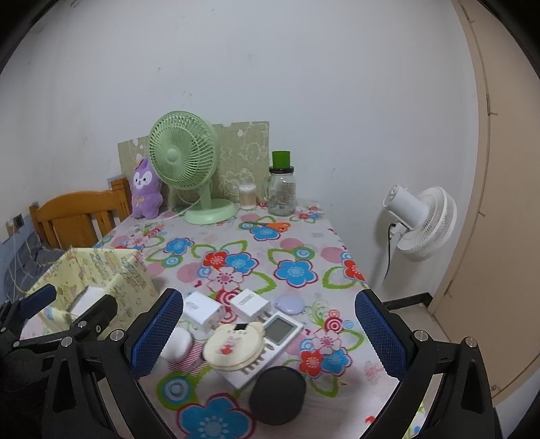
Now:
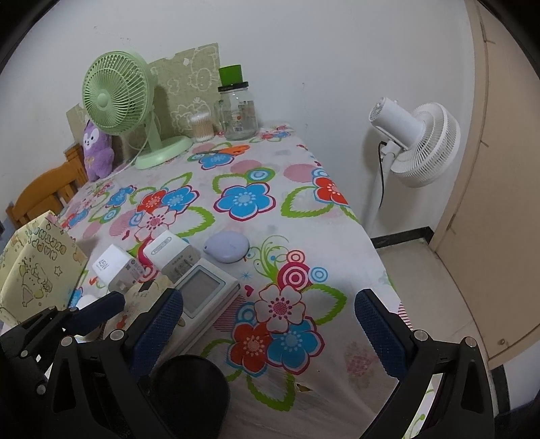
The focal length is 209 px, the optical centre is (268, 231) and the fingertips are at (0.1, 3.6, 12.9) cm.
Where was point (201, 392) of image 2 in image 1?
[290, 385]
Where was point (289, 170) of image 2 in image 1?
[325, 252]
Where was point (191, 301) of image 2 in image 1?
[275, 336]
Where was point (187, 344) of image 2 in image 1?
[273, 361]
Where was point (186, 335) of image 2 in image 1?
[275, 355]
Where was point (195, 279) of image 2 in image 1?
[275, 323]
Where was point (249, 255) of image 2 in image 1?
[305, 311]
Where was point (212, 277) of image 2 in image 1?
[288, 323]
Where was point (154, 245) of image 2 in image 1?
[240, 298]
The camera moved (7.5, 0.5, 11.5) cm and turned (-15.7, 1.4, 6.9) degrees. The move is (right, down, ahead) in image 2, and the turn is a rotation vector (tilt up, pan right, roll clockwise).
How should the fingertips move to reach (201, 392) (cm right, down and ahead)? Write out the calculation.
In image 1: (290, 385)
Lens distortion: too large to triangulate
Estimated depth ≈ 9.4 cm
Right of the camera ≈ -4.0 cm
Down from the camera ≈ 9.8 cm
Offset = (right, down, depth) − fingertips = (-4.0, 9.8, 9.4) − (0.1, 3.6, 12.9) = (-4.1, 6.2, -3.5) cm
Would the fingertips close on that exact spot? no
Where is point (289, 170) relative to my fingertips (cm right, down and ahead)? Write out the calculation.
In image 1: (325, 252)
Lens distortion: too large to triangulate
Estimated depth ≈ 31.7 cm
Right of the camera ≈ 3.4 cm
Down from the camera ≈ -9.6 cm
Offset = (right, down, depth) − fingertips = (3.4, -9.6, 31.7) − (0.1, 3.6, 12.9) = (3.3, -13.2, 18.8) cm
Would the fingertips close on that exact spot? no
